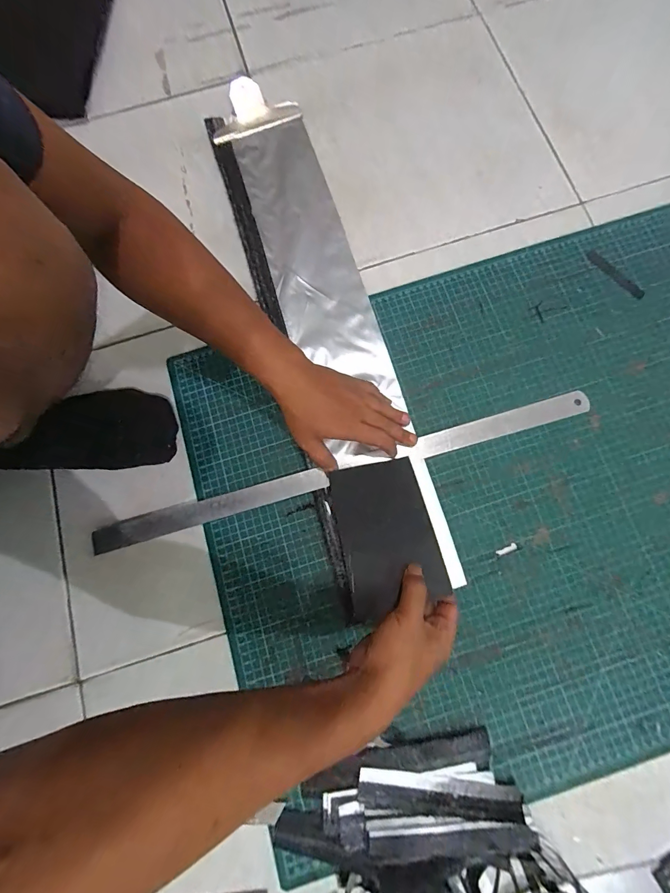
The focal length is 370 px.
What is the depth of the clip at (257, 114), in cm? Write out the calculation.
Edges: (212, 140), (300, 109)
Actual size: about 14.4 cm
Apparent size = sqrt((300 - 212)^2 + (140 - 109)^2) = 93 px
Distance from the camera = focal length * actual size / apparent size = 370 * 14.4 / 93 = 57.3 cm
